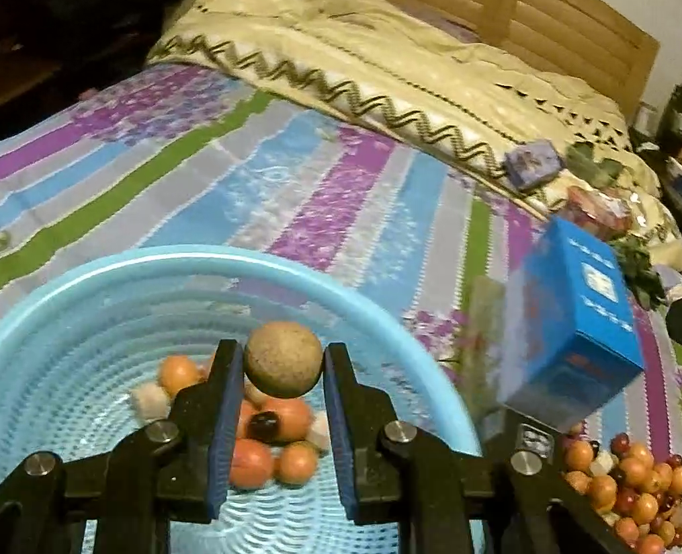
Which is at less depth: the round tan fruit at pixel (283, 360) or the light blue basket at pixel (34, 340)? The round tan fruit is nearer the lens.
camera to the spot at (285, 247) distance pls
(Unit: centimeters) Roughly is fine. It's 50 cm away.
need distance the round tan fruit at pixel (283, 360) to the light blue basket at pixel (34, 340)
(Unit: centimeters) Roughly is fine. Approximately 23 cm.
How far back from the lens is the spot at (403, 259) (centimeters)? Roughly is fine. About 55 cm from the camera.
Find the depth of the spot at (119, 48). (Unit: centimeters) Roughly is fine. Somewhere near 96 cm.
